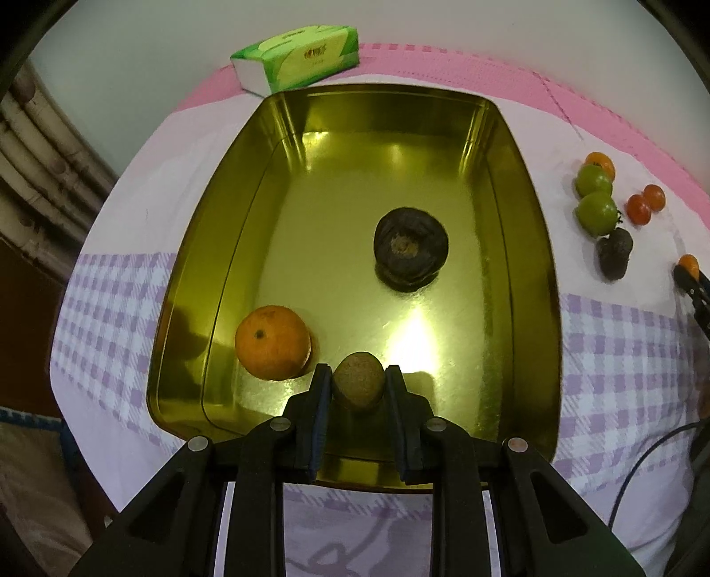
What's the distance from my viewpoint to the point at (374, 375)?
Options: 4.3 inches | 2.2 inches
4.3 inches
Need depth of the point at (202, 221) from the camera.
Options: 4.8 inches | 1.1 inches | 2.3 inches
4.8 inches
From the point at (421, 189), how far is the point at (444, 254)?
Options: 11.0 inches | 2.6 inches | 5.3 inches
2.6 inches
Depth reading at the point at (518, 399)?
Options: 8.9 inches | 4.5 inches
4.5 inches
